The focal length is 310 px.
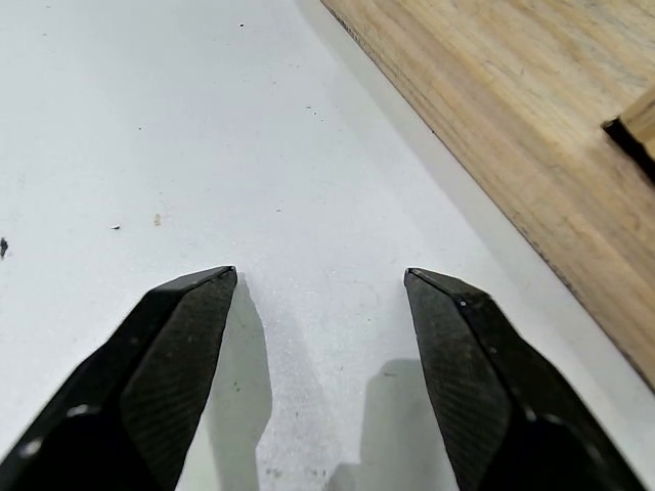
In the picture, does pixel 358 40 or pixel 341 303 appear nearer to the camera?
pixel 341 303

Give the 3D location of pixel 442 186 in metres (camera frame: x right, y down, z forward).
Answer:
(0.046, -0.031, 0.125)

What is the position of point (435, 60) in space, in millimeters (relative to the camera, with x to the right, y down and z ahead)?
(43, -81, 125)

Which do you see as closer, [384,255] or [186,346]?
[186,346]

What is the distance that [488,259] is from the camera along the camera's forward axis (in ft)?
0.366

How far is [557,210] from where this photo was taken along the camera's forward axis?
0.101 m

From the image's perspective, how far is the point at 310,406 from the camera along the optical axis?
91 millimetres

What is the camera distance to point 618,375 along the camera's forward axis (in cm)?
9.3

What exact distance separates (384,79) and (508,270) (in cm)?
10.7

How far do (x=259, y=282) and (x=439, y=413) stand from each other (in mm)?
67

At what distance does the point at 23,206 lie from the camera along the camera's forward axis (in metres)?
0.116

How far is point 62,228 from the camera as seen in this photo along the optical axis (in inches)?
4.46

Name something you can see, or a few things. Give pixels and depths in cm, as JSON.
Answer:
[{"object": "seat board", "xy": [533, 152], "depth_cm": 10.3}]

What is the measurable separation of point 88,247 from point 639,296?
0.582 feet

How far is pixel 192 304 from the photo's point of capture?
73mm

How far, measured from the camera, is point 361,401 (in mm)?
93

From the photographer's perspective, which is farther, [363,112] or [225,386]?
[363,112]

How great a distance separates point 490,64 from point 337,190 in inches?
2.85
